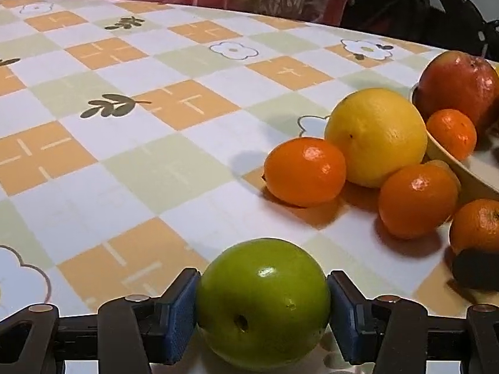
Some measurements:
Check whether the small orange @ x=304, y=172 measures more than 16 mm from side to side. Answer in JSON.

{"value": true}

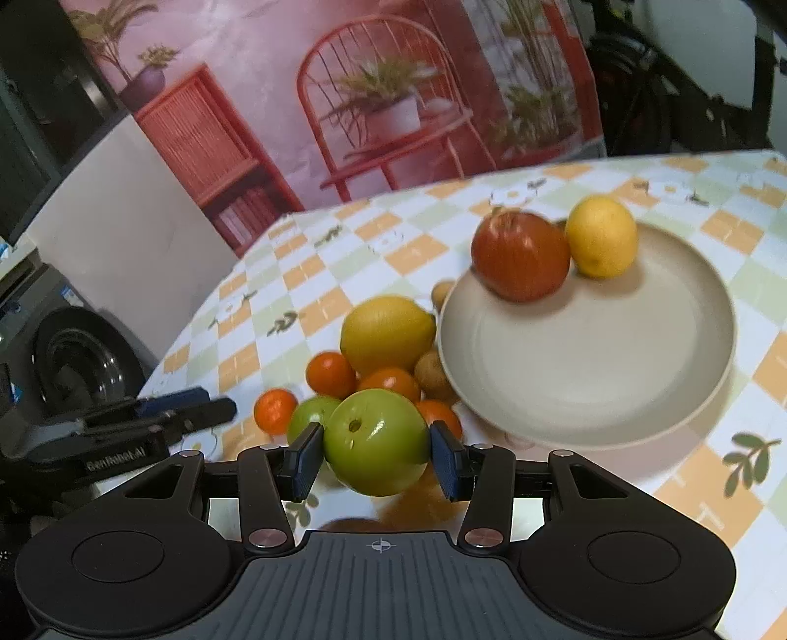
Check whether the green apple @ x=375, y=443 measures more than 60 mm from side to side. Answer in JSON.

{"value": false}

